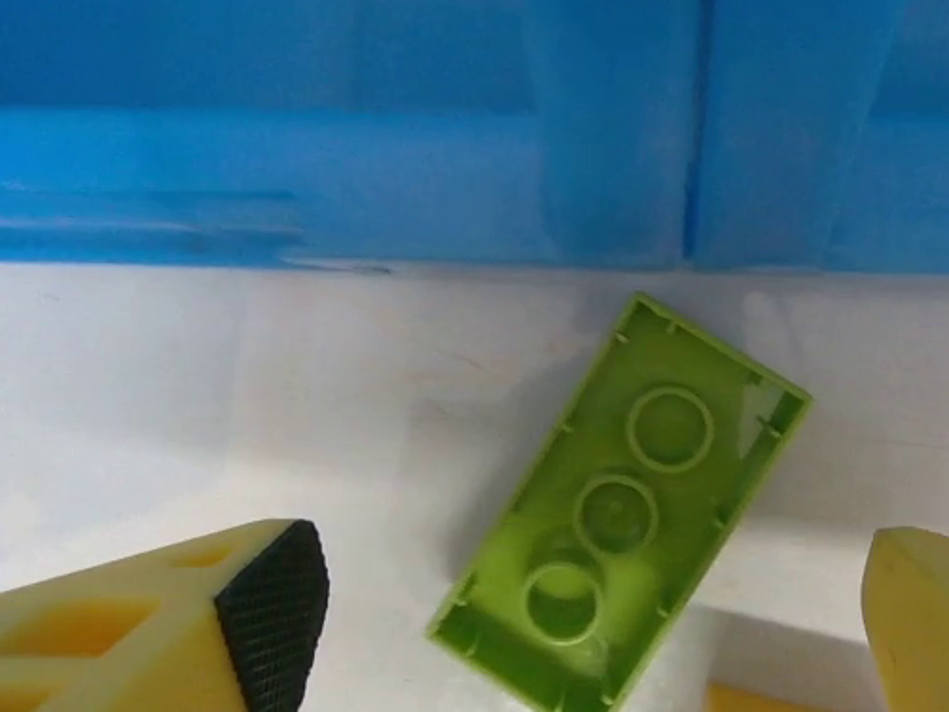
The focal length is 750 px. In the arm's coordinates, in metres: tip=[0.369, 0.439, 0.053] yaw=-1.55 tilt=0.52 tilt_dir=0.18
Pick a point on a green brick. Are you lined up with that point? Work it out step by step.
Green brick: pixel (654, 461)
Where the gripper would land: (605, 514)
Offset right in the picture ≈ 0.008 m
Offset up in the picture ≈ 0.008 m
Picture right, in the arm's axes = (cos(yaw), sin(yaw)) = (cos(-1.55), sin(-1.55)) = (0.021, -1.000)
Picture up, in the arm's axes = (-sin(yaw), cos(yaw)) = (1.000, 0.021)
Move = offset right · picture right + offset up · picture up = 0.008 · (0.021, -1.000) + 0.008 · (1.000, 0.021) = (0.008, -0.008) m
Target = tip + move = (0.369, 0.439) + (0.008, -0.008) = (0.377, 0.431) m
Length of the move = √(0.008² + (-0.008)²) = 0.011 m
Lined up (within 0.02 m)? 0.011 < 0.02, so yes
